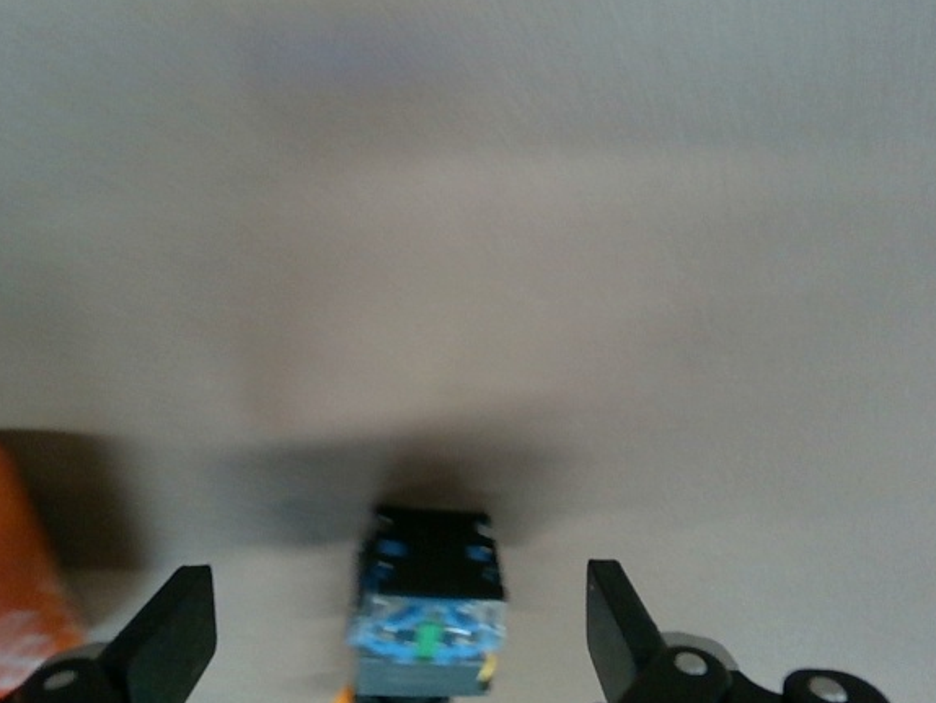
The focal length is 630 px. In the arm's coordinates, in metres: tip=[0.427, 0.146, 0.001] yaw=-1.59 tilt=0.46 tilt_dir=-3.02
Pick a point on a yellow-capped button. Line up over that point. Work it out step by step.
Yellow-capped button: pixel (426, 601)
Spot straight below the gripper: (404, 577)
Gap right in the picture: about 0.006 m
Gap up in the picture: about 0.011 m (measured in the arm's xy plane; from this camera angle, the point appears below the landing spot)
Picture right, in the arm's axes = (cos(yaw), sin(yaw)) = (cos(-1.59), sin(-1.59)) = (-0.019, -1.000)
Picture up, in the arm's axes = (-sin(yaw), cos(yaw)) = (1.000, -0.019)
Move = gap right * picture right + gap up * picture up = 0.006 * (-0.019, -1.000) + 0.011 * (1.000, -0.019) = (0.011, -0.006) m
New position = tip + move = (0.427, 0.146) + (0.011, -0.006) = (0.438, 0.140) m
Length of the move = sqrt(0.011^2 + (-0.006)^2) = 0.013 m
Already lined up (within 0.02 m)? 0.013 < 0.02, so yes
